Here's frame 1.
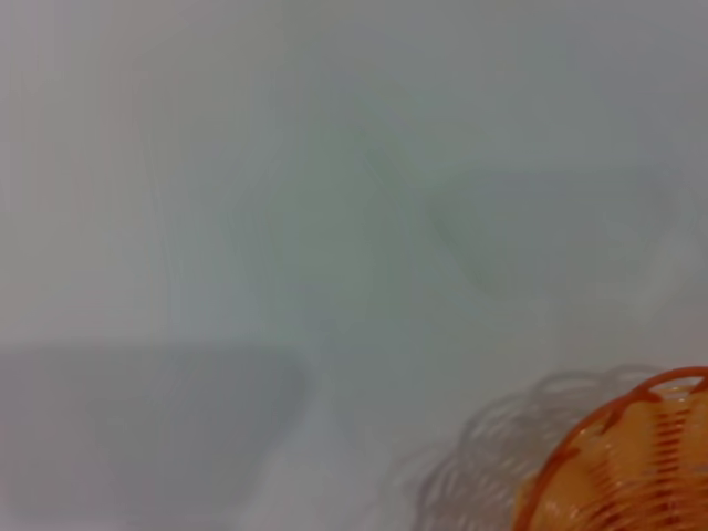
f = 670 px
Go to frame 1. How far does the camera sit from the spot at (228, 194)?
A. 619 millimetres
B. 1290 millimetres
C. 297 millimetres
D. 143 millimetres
C
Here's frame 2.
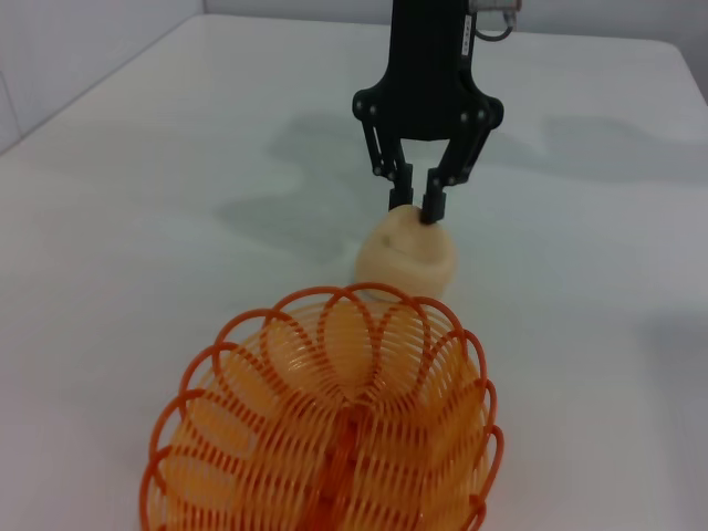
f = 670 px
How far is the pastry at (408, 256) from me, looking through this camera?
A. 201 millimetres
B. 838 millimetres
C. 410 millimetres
C
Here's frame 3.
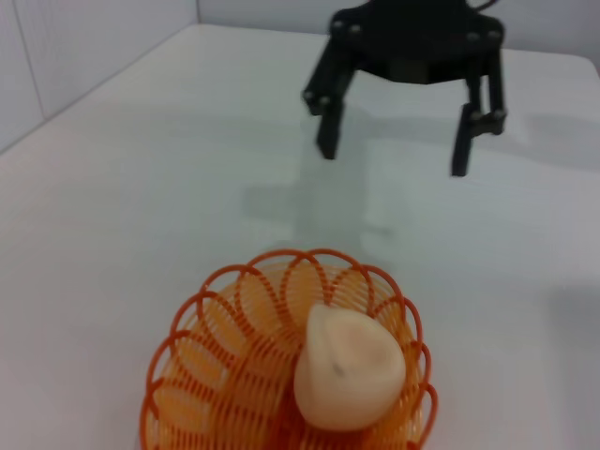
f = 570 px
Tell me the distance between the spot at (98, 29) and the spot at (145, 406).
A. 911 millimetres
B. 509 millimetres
B
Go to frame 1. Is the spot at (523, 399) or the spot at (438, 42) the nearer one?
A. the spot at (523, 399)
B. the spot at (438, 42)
A
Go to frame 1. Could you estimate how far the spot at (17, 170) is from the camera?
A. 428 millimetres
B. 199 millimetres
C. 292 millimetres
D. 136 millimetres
C
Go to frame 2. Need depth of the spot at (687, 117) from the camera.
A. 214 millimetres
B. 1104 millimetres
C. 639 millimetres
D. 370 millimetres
C
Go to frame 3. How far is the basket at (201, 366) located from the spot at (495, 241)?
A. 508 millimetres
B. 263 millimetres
B
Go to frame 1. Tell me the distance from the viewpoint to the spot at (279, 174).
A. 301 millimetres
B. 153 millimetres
A
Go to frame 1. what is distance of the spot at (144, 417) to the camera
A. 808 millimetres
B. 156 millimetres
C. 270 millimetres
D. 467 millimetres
C
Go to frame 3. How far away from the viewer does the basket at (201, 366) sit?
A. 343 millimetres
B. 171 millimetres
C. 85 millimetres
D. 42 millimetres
A
